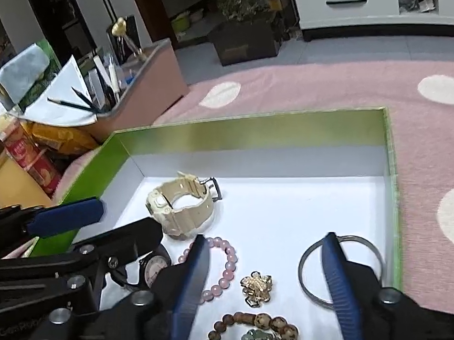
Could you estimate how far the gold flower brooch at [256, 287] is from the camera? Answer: about 196 millimetres
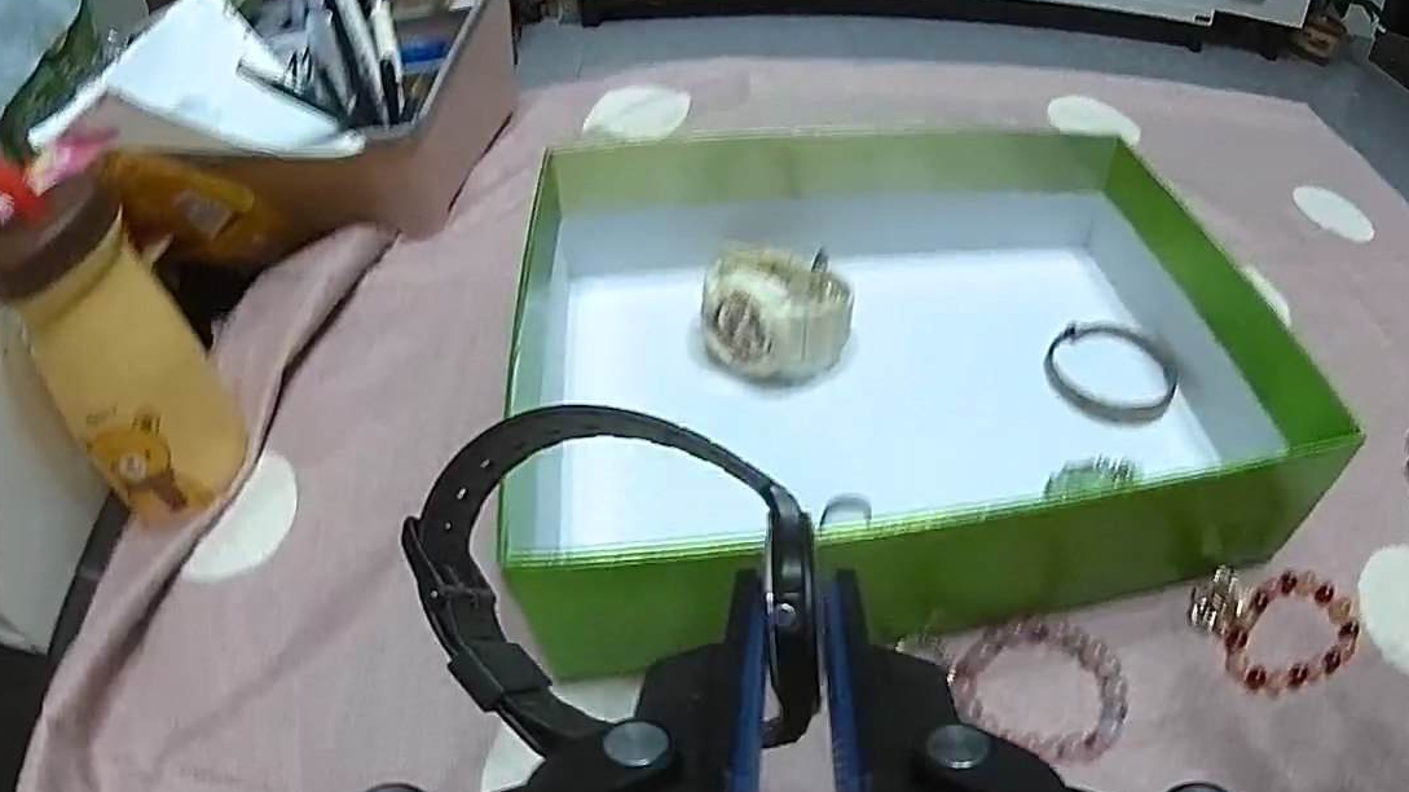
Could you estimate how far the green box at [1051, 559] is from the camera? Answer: about 224 millimetres
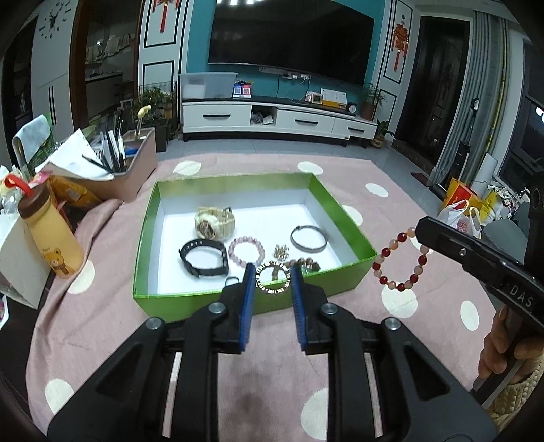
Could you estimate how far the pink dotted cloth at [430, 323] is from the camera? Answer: about 226 millimetres
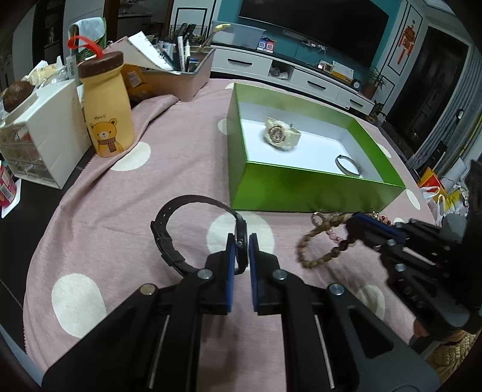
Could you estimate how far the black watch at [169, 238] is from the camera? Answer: about 122 millimetres
